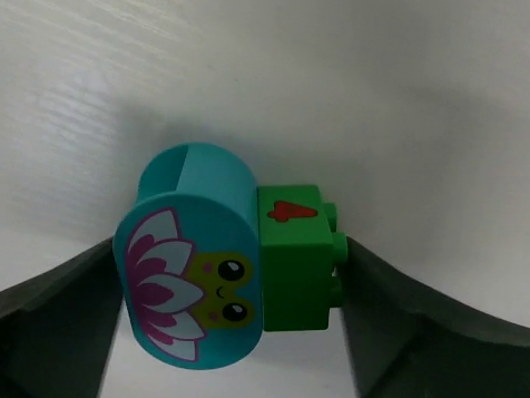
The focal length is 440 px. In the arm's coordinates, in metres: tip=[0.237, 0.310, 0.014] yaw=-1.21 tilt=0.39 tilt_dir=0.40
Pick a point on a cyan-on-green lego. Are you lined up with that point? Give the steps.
Cyan-on-green lego: pixel (302, 246)
Where the gripper would land: (229, 246)
Error right in the image ≈ 0.021 m
Error up in the image ≈ 0.023 m
Image right, in the arm's axes = (cos(yaw), sin(yaw)) = (cos(-1.21), sin(-1.21)) = (0.353, -0.936)
Image up, in the arm's axes = (-sin(yaw), cos(yaw)) = (0.936, 0.353)
Move = error right × image right + error up × image up = 0.021 × (0.353, -0.936) + 0.023 × (0.936, 0.353) = (0.029, -0.012) m
New position = tip + move = (0.237, 0.310) + (0.029, -0.012) = (0.266, 0.298) m
Length of the move = √(0.029² + (-0.012)²) = 0.031 m
Lined up (within 0.02 m)? 0.031 ≥ 0.02, so no
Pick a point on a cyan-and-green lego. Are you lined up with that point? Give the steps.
Cyan-and-green lego: pixel (228, 260)
Where the gripper would land: (229, 246)
Error right in the image ≈ 0.002 m
Error up in the image ≈ 0.020 m (measured parallel to the ground, though from here the point appears below the landing spot)
Image right, in the arm's axes = (cos(yaw), sin(yaw)) = (cos(-1.21), sin(-1.21)) = (0.353, -0.936)
Image up, in the arm's axes = (-sin(yaw), cos(yaw)) = (0.936, 0.353)
Move = error right × image right + error up × image up = 0.002 × (0.353, -0.936) + 0.020 × (0.936, 0.353) = (0.019, 0.005) m
New position = tip + move = (0.237, 0.310) + (0.019, 0.005) = (0.256, 0.315) m
Length of the move = √(0.019² + 0.005²) = 0.01965 m
Lined up (within 0.02 m)? 0.01965 < 0.02, so yes
